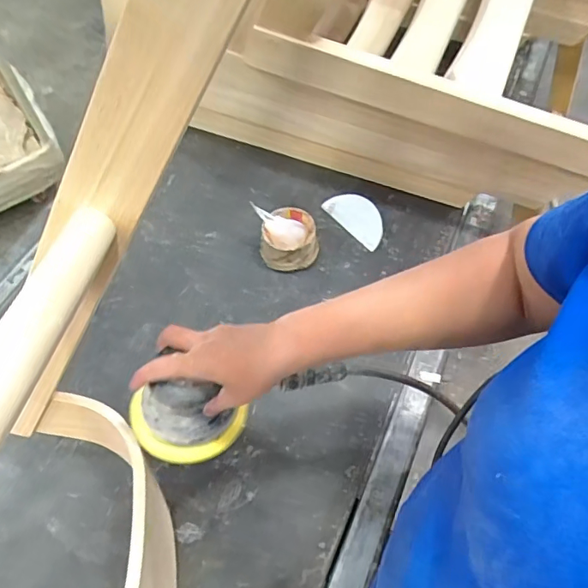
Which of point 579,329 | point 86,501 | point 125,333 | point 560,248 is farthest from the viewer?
point 125,333

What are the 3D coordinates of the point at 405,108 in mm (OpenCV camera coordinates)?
(161, -266, 687)

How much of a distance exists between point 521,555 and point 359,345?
229 mm

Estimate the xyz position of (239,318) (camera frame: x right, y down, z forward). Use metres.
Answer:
(-0.083, 0.037, 0.727)

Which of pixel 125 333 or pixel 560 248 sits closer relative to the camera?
pixel 560 248

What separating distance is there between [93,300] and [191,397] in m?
0.123

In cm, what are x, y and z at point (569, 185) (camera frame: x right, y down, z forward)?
(40.0, -15.7, 69.4)

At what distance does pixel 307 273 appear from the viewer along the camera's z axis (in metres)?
0.760

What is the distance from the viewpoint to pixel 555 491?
0.186 metres

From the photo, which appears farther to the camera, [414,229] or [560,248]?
[414,229]

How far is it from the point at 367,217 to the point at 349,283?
0.417 ft

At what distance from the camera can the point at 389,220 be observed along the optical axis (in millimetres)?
812

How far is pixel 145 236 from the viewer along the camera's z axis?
31.67 inches

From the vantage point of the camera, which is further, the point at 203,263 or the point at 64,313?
the point at 203,263

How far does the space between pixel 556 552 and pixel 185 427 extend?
0.363 metres

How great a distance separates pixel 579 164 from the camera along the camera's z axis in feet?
2.136

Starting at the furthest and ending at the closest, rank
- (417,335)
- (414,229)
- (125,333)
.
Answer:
1. (414,229)
2. (125,333)
3. (417,335)

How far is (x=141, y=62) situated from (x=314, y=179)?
2.025ft

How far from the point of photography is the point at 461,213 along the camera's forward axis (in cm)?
81.0

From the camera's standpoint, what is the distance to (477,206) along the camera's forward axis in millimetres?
785

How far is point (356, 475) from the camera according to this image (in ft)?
2.014

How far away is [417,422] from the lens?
0.654 m

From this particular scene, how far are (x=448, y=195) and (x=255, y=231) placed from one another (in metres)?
0.330
